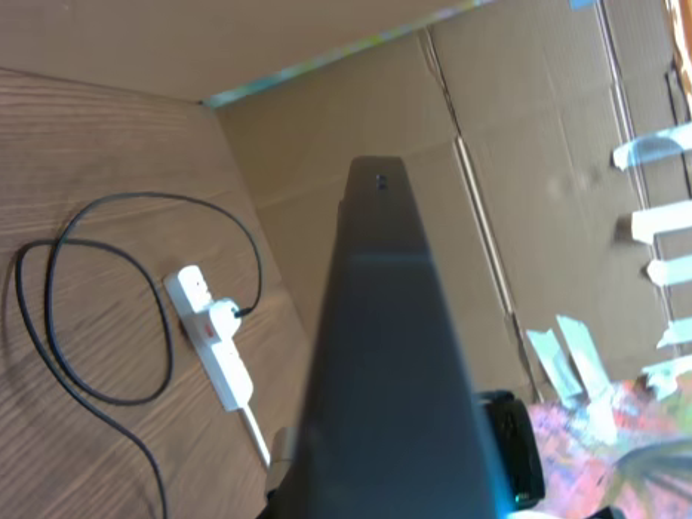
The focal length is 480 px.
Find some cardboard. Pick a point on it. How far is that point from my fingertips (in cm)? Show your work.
Where the fingertips would meet: at (372, 438), depth ≈ 9.5 cm
Cardboard: at (529, 79), depth ≈ 89.3 cm
Forward = object depth - fingertip depth = 89.3 - 9.5 = 79.8 cm
Right of the fingertips ≈ 28.4 cm
Down from the fingertips ≈ -38.4 cm
Total distance = √(forward² + right² + down²) = √(79.8² + 28.4² + (-38.4)²) = 93.0 cm
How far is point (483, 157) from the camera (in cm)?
93.5
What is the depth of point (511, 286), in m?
0.989
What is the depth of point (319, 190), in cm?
98.6
